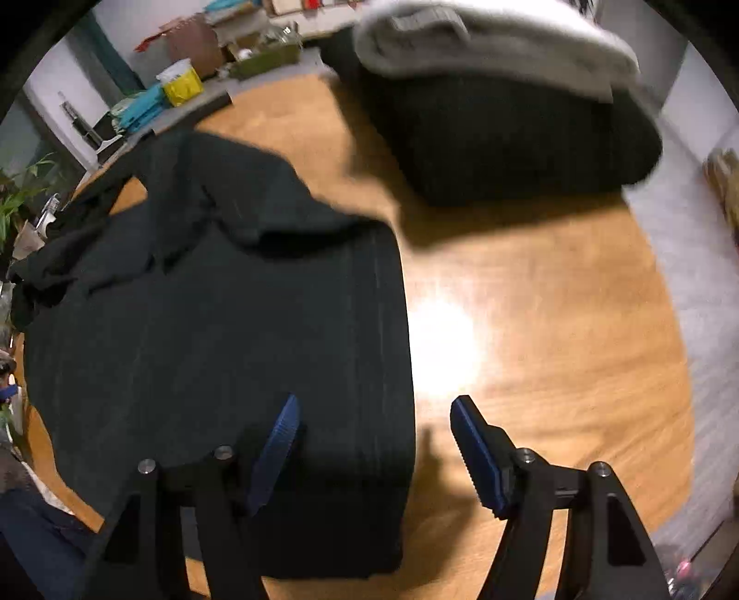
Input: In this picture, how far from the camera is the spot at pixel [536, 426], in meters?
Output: approx. 0.217 meters
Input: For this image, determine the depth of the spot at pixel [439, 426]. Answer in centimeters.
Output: approx. 22.5 centimeters
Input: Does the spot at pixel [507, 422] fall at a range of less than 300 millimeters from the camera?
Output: yep
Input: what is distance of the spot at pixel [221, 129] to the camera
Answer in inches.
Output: approx. 16.4 inches
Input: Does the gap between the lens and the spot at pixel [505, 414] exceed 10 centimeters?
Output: yep
